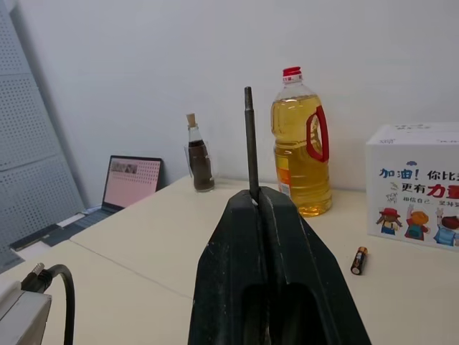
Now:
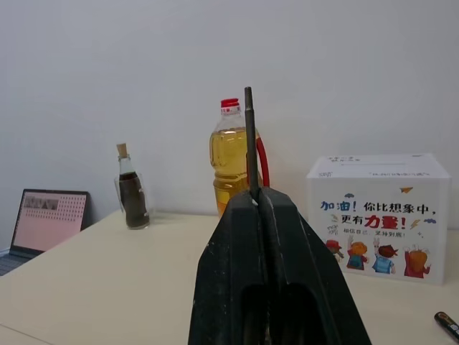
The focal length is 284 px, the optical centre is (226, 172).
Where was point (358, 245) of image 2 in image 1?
[419, 214]
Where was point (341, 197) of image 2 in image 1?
[402, 164]
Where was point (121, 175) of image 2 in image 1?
[190, 143]
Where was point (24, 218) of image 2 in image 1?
[111, 180]
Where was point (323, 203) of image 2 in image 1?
[383, 170]
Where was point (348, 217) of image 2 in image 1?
[409, 185]
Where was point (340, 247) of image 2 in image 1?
[398, 216]
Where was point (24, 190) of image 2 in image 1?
[111, 157]
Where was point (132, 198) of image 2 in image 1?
[199, 163]
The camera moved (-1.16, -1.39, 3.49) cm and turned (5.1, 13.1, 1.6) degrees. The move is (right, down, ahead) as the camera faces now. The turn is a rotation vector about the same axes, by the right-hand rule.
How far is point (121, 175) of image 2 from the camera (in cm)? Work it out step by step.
Same point in image 1: (190, 143)
Lens distortion: small
Without the rotation = (190, 143) rotated by (-5.1, -13.1, -1.6) degrees = (121, 170)
Parallax in y = 170 - 175 = -5 px, too small to triangulate
Depth by eye ~ 64.2 cm
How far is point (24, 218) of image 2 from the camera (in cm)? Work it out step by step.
Same point in image 1: (111, 180)
Lens distortion: small
Without the rotation = (111, 180) rotated by (-5.1, -13.1, -1.6) degrees = (25, 213)
Parallax in y = 213 - 218 = -5 px, too small to triangulate
Depth by eye ~ 96.2 cm
